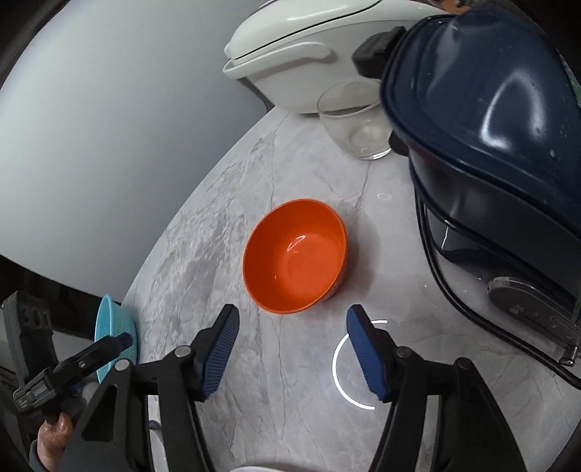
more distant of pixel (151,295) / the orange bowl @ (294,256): Pixel (151,295).
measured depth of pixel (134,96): 50 centimeters.
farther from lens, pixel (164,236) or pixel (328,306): Pixel (164,236).
